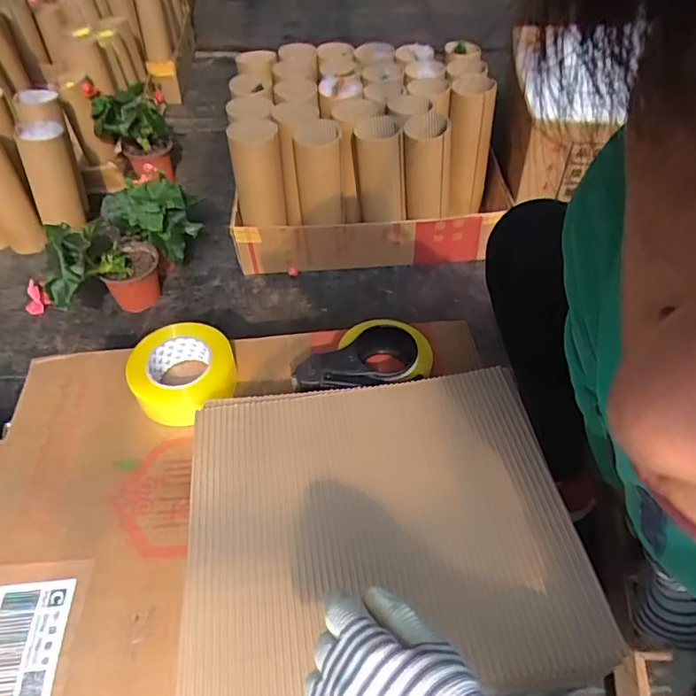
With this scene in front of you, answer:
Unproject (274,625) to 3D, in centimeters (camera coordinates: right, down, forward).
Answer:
(-6.2, 23.5, 46.1)

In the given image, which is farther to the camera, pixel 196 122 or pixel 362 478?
pixel 196 122

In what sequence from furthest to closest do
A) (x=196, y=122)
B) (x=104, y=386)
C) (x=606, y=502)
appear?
(x=196, y=122) → (x=606, y=502) → (x=104, y=386)

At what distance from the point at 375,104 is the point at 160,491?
0.905m

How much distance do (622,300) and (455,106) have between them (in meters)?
0.919

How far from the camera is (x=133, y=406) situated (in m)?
0.704

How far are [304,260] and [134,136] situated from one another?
0.754m

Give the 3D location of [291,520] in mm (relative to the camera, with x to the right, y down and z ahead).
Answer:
(-53, 163, 515)

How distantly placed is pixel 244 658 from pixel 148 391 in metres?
0.323

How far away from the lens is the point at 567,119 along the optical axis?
3.360 feet

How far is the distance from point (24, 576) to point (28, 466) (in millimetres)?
138

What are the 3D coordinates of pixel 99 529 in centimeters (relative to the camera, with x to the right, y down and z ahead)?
(-27.2, 19.8, 59.6)

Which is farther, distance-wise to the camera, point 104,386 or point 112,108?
point 112,108

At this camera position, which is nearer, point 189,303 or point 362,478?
point 362,478

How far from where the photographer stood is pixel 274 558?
0.488 metres

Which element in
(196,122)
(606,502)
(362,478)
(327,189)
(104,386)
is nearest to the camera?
(362,478)

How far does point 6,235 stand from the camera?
1.373 m

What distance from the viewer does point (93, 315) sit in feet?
4.012

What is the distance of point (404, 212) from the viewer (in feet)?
3.764

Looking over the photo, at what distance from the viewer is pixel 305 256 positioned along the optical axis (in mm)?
1253

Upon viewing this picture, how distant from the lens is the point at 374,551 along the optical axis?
501 mm

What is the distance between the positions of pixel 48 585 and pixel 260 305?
29.04 inches

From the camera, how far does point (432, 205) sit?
3.723 feet
